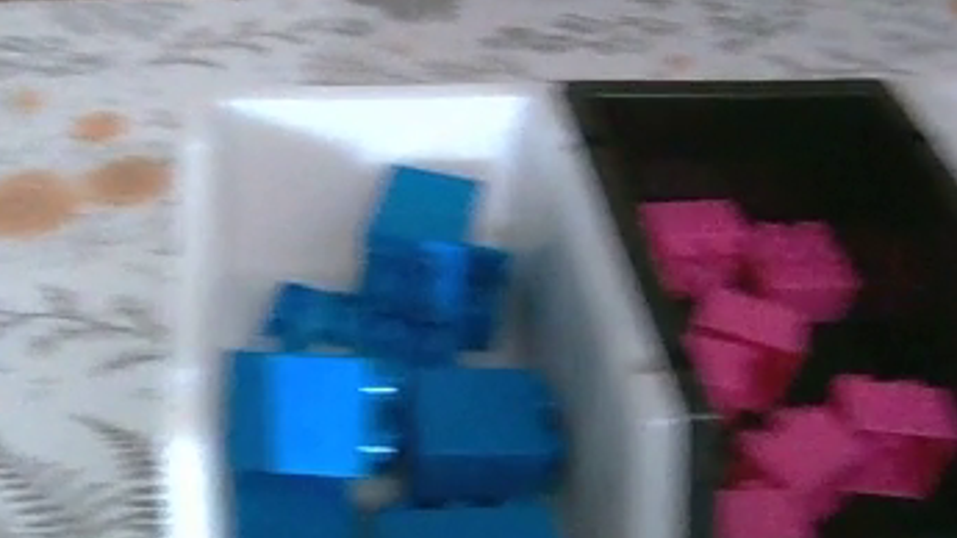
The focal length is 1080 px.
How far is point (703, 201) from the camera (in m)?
0.382
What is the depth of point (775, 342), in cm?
33.9
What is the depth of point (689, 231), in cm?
37.4
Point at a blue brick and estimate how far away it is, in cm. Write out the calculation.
Location: (314, 417)
Edge pixels: (309, 475), (315, 356)
Apparent size = √((315 − 309)² + (475 − 356)²) = 119 px
Physical size ≈ 3.1 cm
Distance from the camera = focal length × physical size / apparent size = 1080 × 3.1 / 119 = 28.1 cm
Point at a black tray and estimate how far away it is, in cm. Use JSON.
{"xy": [950, 314], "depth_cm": 32.6}
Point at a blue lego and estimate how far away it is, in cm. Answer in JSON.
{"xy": [506, 536], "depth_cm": 28.0}
